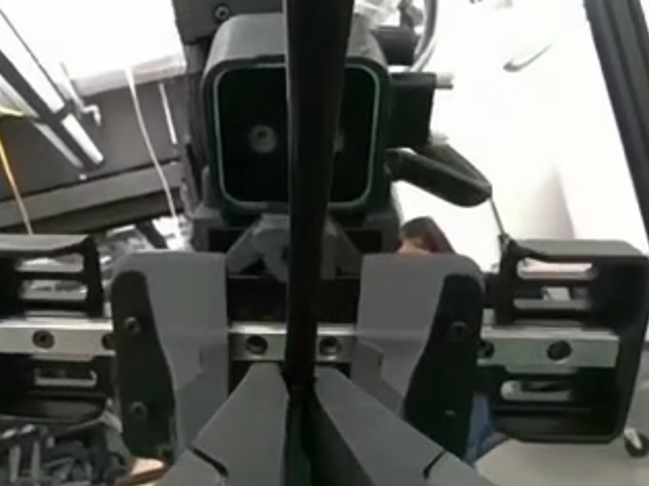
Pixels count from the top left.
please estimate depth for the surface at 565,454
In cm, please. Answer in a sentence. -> From the lens, the surface at 565,454 is about 359.8 centimetres away.
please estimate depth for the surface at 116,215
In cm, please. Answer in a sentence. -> From the lens, the surface at 116,215 is about 467.0 centimetres away.
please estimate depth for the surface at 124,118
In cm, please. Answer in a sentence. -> From the lens, the surface at 124,118 is about 478.0 centimetres away.
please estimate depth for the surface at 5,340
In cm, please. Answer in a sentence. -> From the lens, the surface at 5,340 is about 18.3 centimetres away.
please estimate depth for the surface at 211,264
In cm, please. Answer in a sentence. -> From the lens, the surface at 211,264 is about 17.0 centimetres away.
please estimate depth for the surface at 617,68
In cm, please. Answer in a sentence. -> From the lens, the surface at 617,68 is about 63.8 centimetres away.
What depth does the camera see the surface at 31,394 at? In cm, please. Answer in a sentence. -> From where the picture was taken, the surface at 31,394 is about 18.8 centimetres away.
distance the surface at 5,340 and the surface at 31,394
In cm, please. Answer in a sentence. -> The vector from the surface at 5,340 to the surface at 31,394 has a length of 1.9 centimetres.
